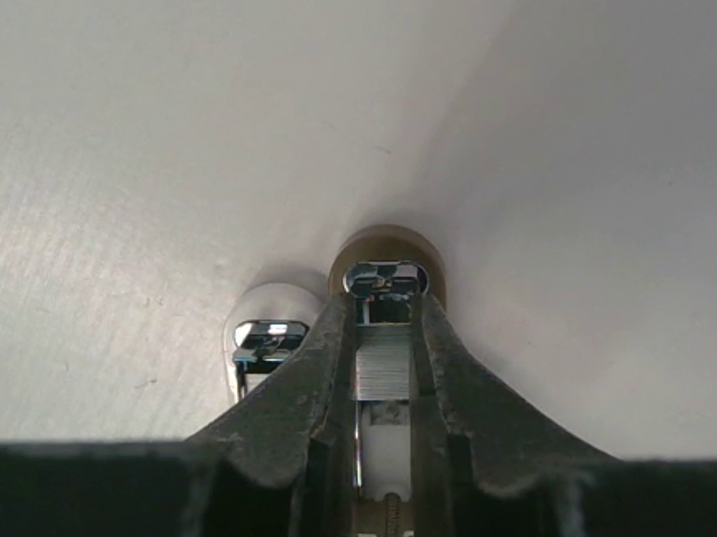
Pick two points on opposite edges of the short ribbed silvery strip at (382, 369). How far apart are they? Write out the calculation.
True size ≈ 1.7 cm
Edges: (382, 326), (382, 401)
Apparent size = 401 - 326 = 75 px
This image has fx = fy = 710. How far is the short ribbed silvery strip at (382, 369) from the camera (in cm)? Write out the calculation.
Distance = focal length × true size / apparent size = 710 × 1.7 / 75 = 16.1 cm
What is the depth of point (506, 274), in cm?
17.0
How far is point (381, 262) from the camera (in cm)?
16.1
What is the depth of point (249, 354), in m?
0.17
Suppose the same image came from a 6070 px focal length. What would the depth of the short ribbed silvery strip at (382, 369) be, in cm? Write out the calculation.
Distance = focal length × true size / apparent size = 6070 × 1.7 / 75 = 137.6 cm
